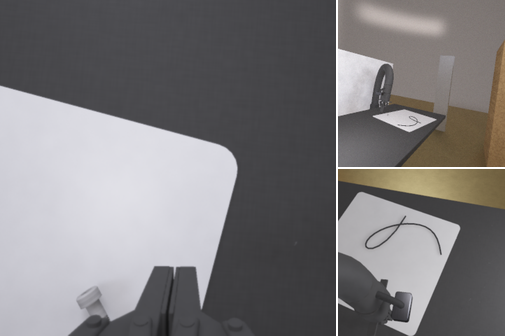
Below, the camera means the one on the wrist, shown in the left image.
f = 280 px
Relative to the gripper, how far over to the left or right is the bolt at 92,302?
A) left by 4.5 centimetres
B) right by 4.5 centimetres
A
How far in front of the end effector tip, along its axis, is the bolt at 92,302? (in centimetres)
1.1 centimetres
